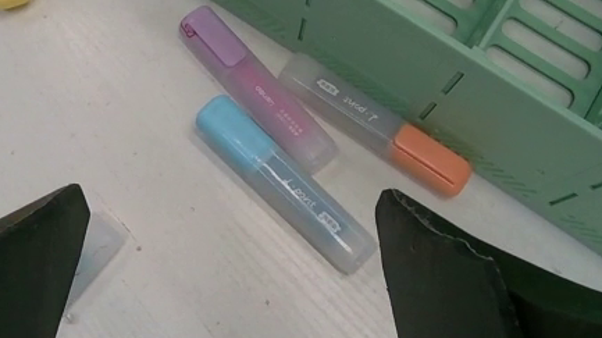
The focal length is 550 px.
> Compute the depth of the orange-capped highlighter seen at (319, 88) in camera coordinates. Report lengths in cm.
30.5 centimetres
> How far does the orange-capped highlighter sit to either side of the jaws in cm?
4.2 centimetres right
